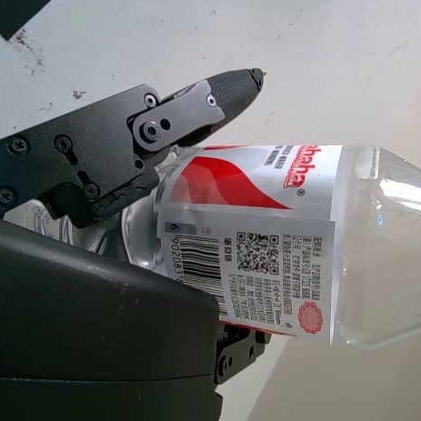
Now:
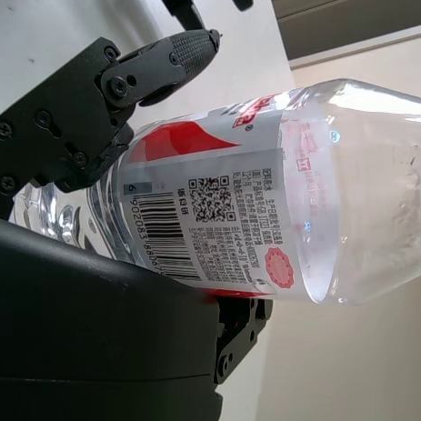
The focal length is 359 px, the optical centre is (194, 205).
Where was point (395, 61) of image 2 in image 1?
out of view
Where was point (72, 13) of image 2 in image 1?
out of view
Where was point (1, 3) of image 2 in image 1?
out of view
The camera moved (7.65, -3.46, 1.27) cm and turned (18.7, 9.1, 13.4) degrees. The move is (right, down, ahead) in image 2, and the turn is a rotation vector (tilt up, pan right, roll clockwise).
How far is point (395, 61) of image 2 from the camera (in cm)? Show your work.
In image 1: out of view, so can't triangulate
Estimated depth ≈ 78.4 cm
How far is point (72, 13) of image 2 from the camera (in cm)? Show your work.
In image 1: out of view, so can't triangulate
Estimated depth ≈ 25.9 cm
